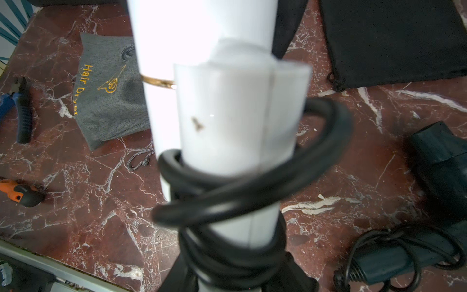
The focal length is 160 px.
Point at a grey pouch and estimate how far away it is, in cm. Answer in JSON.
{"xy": [109, 102], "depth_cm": 24.2}
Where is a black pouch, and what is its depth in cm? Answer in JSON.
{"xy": [393, 41], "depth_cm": 28.0}
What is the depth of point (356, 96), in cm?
27.9
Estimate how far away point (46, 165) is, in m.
0.334
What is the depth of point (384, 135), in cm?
26.1
